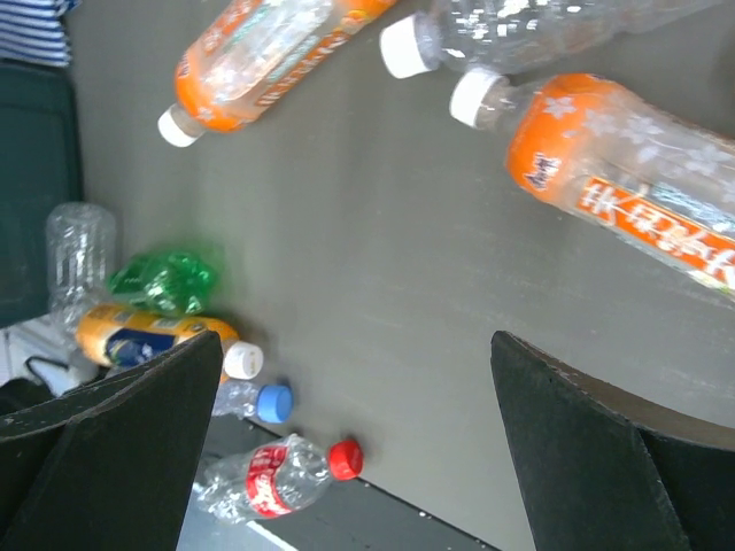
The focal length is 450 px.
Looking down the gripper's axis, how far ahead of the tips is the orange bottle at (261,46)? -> Around 0.216 m forward.
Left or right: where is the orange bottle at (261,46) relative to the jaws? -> Confirmed: left.
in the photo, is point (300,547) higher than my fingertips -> No.
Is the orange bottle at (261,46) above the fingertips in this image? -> Yes.
